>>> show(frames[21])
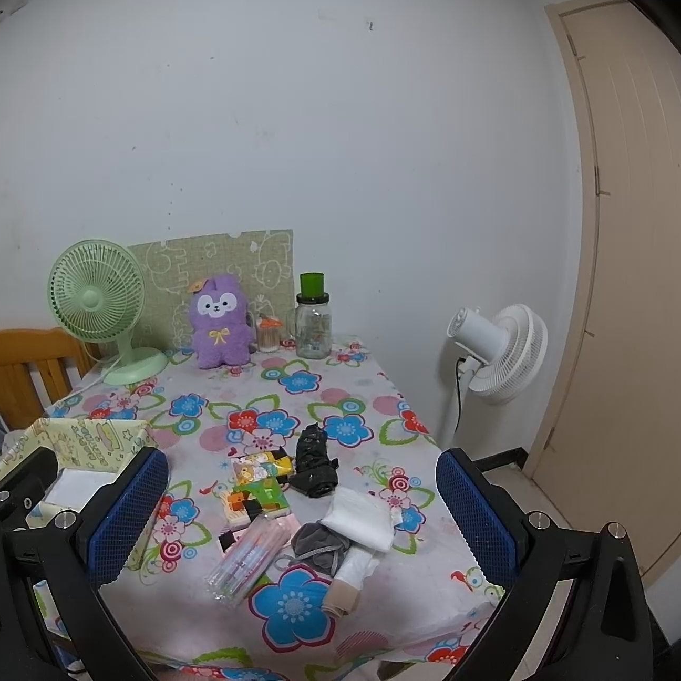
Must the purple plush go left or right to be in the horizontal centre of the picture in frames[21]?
right
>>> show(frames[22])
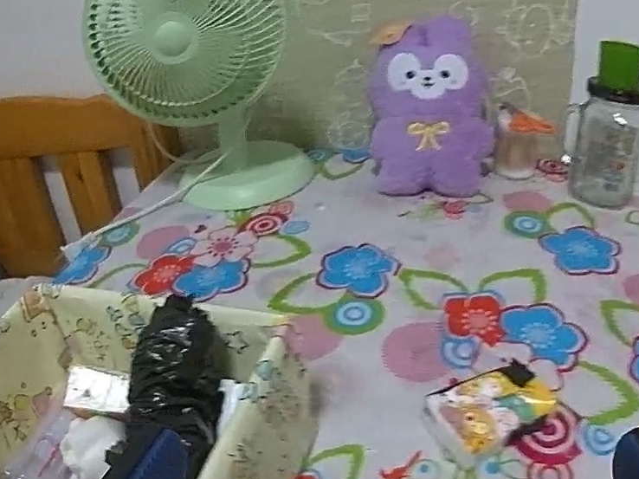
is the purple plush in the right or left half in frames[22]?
right
